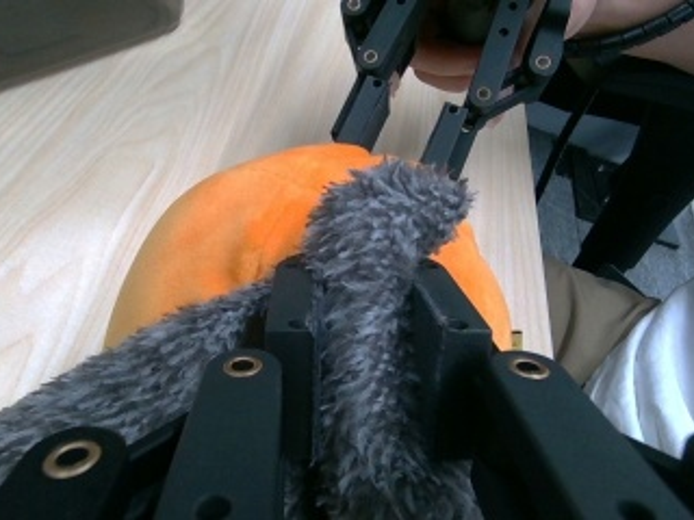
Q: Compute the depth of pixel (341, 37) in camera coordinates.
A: About 37.7 centimetres
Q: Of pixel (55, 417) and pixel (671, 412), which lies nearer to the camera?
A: Pixel (55, 417)
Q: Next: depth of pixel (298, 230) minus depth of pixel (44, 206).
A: About -11.1 centimetres
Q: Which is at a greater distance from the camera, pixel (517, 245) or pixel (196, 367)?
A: Pixel (517, 245)
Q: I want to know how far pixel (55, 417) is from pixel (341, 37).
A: About 36.6 centimetres
